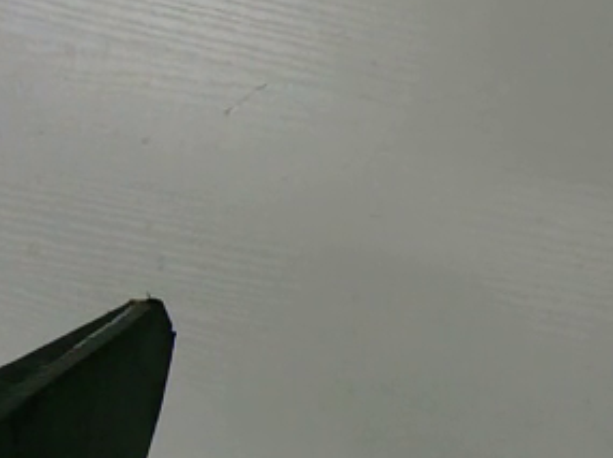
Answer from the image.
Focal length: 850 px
* **distance camera to the point at (x=603, y=332):** 33.5 cm
* **estimated depth of the point at (x=328, y=401):** 34.8 cm
* **distance from the point at (x=500, y=431) to the point at (x=603, y=332):** 5.8 cm
* **distance the point at (x=52, y=65) to the point at (x=323, y=125):** 11.6 cm
* **the point at (x=323, y=125) depth:** 35.1 cm
* **the point at (x=454, y=168) distance from lens:** 34.4 cm
* **3D dist the point at (x=328, y=401) to the point at (x=454, y=168):** 10.8 cm
